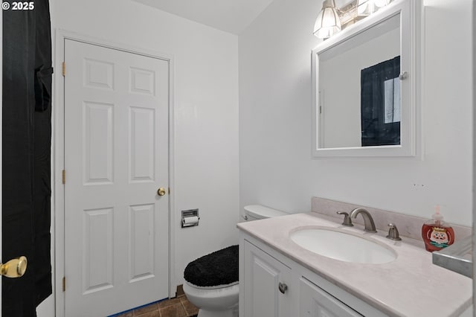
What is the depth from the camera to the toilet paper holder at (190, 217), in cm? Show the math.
Edge pixels: (190, 209), (190, 227)
Real size across the view: about 15.7 cm
Apparent size = 227 - 209 = 18 px
Focal length: about 220 px
Depth = focal length * real size / apparent size = 220 * 15.7 / 18 = 191.9 cm
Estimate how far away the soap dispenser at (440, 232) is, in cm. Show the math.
Edge pixels: (433, 215), (452, 244)
Real size across the view: about 12.1 cm
Apparent size = sqrt((452 - 433)^2 + (244 - 215)^2) = 35 px
Depth = focal length * real size / apparent size = 220 * 12.1 / 35 = 76.1 cm
